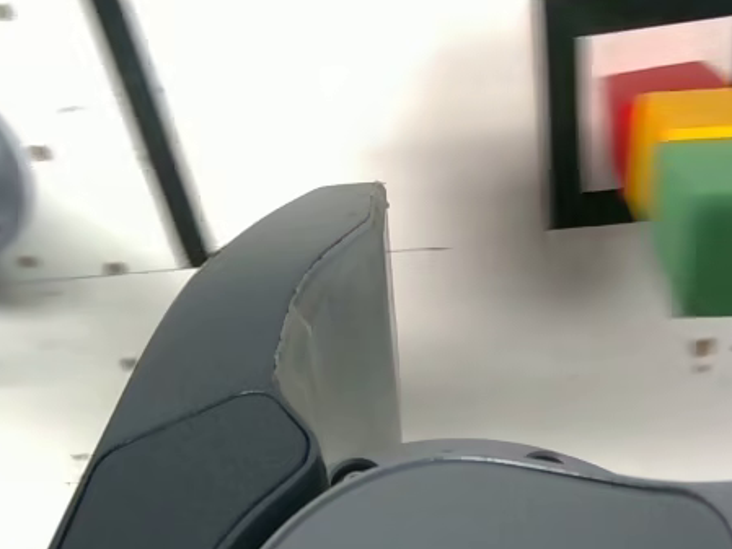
Q1. The spot at pixel (100, 28) and the spot at pixel (15, 197): which of them is farther from the lens?
A1. the spot at pixel (15, 197)

Q2. How far away does the spot at pixel (532, 409) sit from the point where this was shot?
A2. 36.2 centimetres

Q3. Please report the distance between the lens and the spot at pixel (724, 250).
A3. 16.9 centimetres

Q4. Does the spot at pixel (493, 28) or the spot at pixel (199, 129) sit farther from the camera?
A4. the spot at pixel (199, 129)

